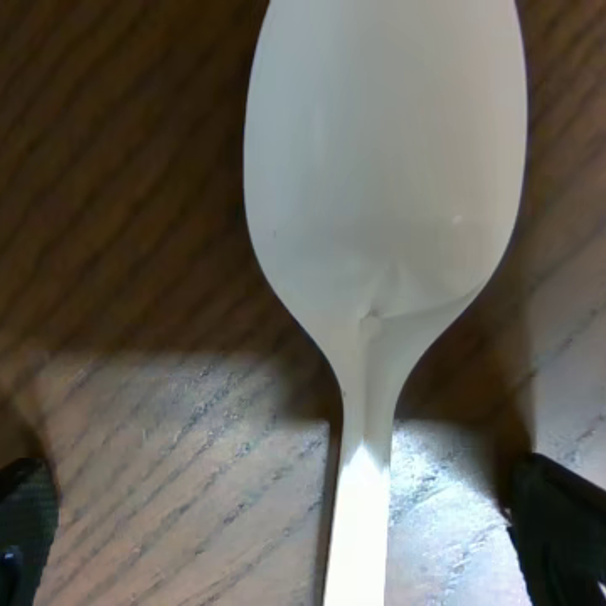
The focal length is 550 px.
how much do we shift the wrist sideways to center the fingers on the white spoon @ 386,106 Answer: 1.5 centimeters to the right
